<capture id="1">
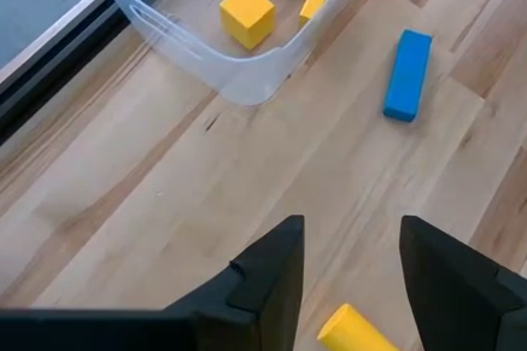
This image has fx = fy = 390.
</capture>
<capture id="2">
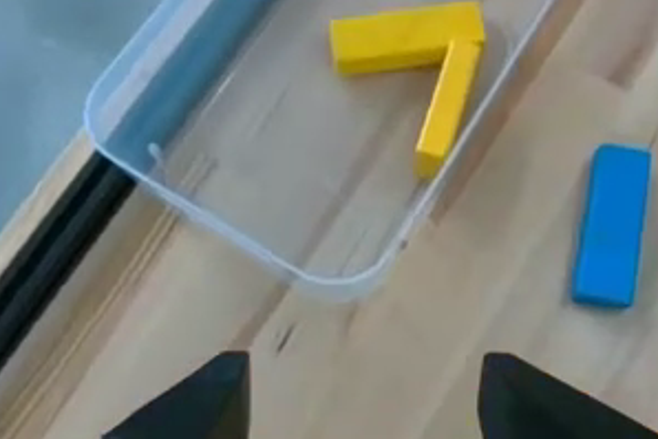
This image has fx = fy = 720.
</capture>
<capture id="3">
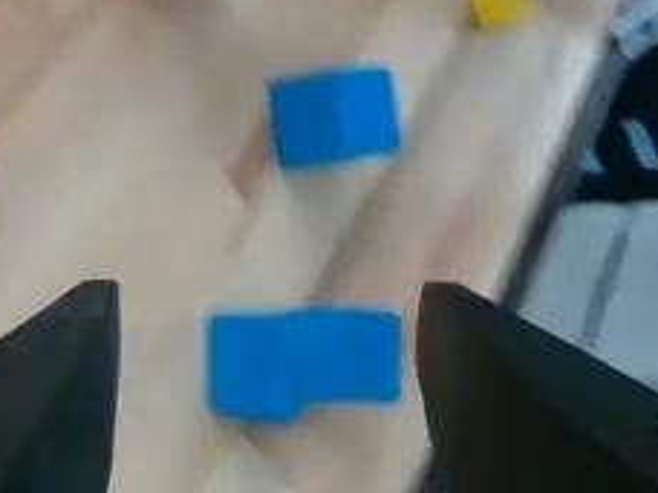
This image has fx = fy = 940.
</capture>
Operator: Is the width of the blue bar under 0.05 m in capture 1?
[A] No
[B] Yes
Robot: B
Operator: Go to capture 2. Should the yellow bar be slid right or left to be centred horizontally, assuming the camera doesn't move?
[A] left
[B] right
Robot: A
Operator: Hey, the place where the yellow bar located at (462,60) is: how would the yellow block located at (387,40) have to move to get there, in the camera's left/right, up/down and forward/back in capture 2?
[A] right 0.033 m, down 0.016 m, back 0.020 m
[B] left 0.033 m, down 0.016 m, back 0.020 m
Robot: A
